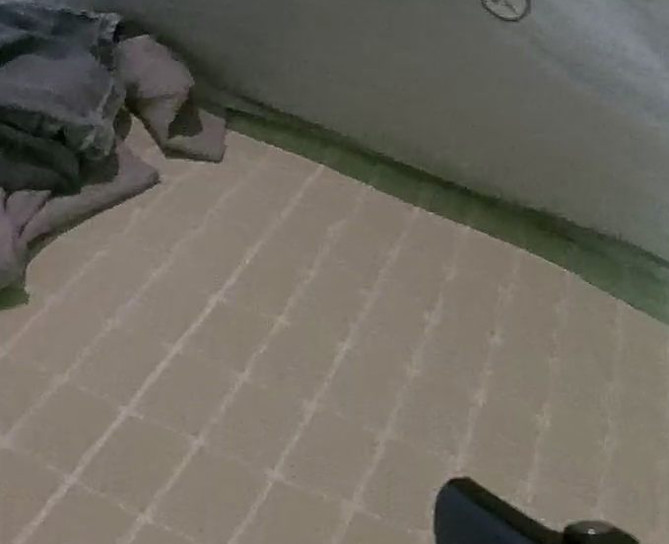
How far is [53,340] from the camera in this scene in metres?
0.383

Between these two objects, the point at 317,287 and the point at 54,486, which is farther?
the point at 317,287

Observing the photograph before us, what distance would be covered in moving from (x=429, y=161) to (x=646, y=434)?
0.771ft

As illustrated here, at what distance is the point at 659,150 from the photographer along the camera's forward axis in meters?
0.424

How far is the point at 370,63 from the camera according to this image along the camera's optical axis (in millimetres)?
470

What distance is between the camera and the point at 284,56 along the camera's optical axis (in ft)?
1.615

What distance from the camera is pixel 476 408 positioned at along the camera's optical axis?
39.9cm

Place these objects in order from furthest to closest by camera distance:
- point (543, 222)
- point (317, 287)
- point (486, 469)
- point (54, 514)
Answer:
point (543, 222), point (317, 287), point (486, 469), point (54, 514)

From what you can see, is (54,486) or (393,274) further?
(393,274)

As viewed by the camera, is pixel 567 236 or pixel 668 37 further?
pixel 567 236

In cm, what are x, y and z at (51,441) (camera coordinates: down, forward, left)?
(8.3, 33.4, 13.8)

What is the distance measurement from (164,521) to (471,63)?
1.048ft

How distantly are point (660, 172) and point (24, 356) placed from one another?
15.72 inches

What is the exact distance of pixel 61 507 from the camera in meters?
0.307

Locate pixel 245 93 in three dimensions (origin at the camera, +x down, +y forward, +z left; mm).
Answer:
(-134, 533, 63)

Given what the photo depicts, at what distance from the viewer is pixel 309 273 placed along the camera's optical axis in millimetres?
457

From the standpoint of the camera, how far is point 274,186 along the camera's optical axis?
1.698ft

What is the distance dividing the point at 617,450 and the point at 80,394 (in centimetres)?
30.0

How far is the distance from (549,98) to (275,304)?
212 millimetres

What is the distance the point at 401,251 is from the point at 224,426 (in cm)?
18.5

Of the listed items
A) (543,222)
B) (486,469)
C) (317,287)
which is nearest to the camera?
(486,469)

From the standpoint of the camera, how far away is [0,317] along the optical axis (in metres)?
0.388

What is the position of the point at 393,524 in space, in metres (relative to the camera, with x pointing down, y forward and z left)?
(0.119, 0.334, -0.031)
